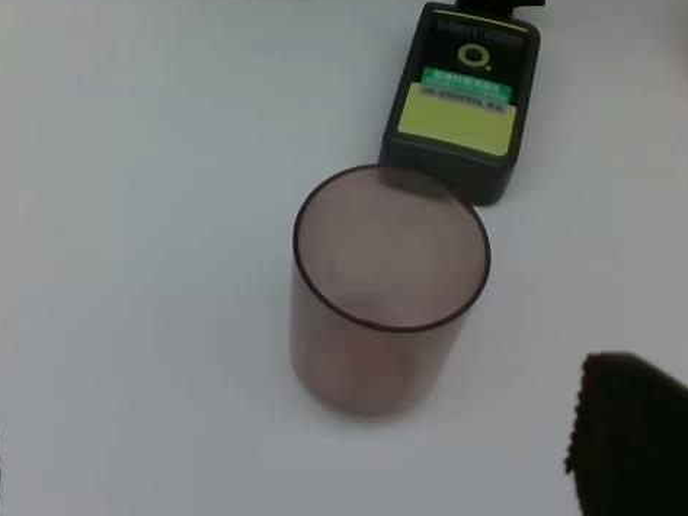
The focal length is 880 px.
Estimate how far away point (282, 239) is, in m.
0.430
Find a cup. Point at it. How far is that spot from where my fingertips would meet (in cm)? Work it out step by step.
Where the fingertips would meet: at (283, 388), depth ≈ 12.4 cm
Cup: at (392, 253), depth ≈ 36.2 cm
Forward = object depth − fingertip depth = 36.2 − 12.4 = 23.8 cm
Right of the fingertips ≈ 5.1 cm
Down from the fingertips ≈ 0.3 cm
Distance = √(forward² + right² + down²) = √(23.8² + 5.1² + 0.3²) = 24.3 cm
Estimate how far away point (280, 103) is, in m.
0.481
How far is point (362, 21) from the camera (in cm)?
51.9
